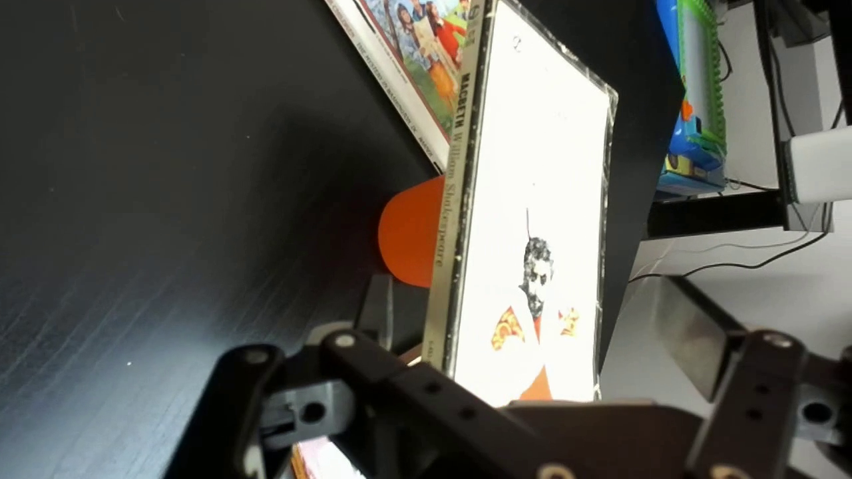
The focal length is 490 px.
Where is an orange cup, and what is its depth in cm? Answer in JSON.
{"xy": [413, 208], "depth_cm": 25.7}
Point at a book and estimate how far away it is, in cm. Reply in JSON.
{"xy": [513, 310], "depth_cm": 20.1}
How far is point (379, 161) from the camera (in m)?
0.284
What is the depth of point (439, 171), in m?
0.317
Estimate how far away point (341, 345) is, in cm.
11.2
